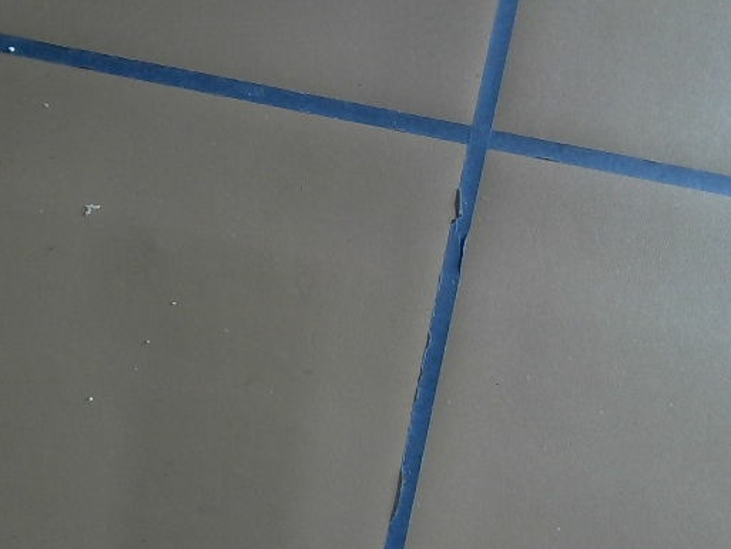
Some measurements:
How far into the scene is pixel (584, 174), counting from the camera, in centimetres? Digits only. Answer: 34.1
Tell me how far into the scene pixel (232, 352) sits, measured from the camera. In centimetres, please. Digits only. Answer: 34.6
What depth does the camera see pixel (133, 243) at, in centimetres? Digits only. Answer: 34.5
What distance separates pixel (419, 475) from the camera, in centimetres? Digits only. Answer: 34.6
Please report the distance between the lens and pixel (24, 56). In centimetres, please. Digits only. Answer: 34.4
